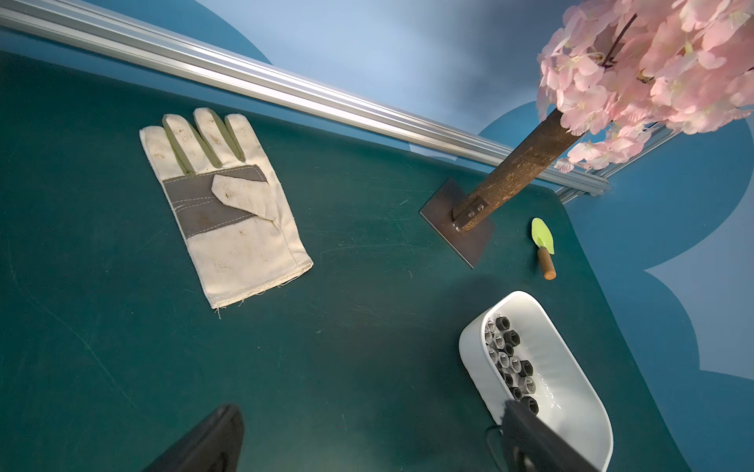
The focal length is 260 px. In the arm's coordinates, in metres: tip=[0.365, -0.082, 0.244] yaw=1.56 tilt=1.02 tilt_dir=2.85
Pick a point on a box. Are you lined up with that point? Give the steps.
Box: at (507, 360)
Spot straight below the gripper: (284, 403)
Gap right in the image ≈ 0.333 m
Gap up in the image ≈ 0.055 m
Image right, in the arm's axes = (cos(yaw), sin(yaw)) = (cos(1.56), sin(1.56)) = (0.011, 1.000)
Image up, in the arm's axes = (-sin(yaw), cos(yaw)) = (-1.000, 0.011)
Move = gap right × image right + gap up × image up = 0.333 × (0.011, 1.000) + 0.055 × (-1.000, 0.011) = (-0.051, 0.334) m
Target = tip + move = (0.365, -0.082) + (-0.051, 0.334) = (0.314, 0.252) m
Length of the move = √((-0.051)² + 0.334²) = 0.338 m
Lined up (within 0.02 m)? 0.338 ≥ 0.02, so no
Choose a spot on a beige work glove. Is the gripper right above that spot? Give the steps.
Beige work glove: at (229, 212)
Spot straight below the gripper: (284, 403)
Gap right in the image ≈ -0.097 m
Gap up in the image ≈ 0.196 m
Image right, in the arm's axes = (cos(yaw), sin(yaw)) = (cos(1.56), sin(1.56)) = (0.011, 1.000)
Image up, in the arm's axes = (-sin(yaw), cos(yaw)) = (-1.000, 0.011)
Move = gap right × image right + gap up × image up = -0.097 × (0.011, 1.000) + 0.196 × (-1.000, 0.011) = (-0.197, -0.095) m
Target = tip + move = (0.365, -0.082) + (-0.197, -0.095) = (0.168, -0.177) m
Length of the move = √((-0.197)² + (-0.095)²) = 0.219 m
Lined up (within 0.02 m)? 0.219 ≥ 0.02, so no
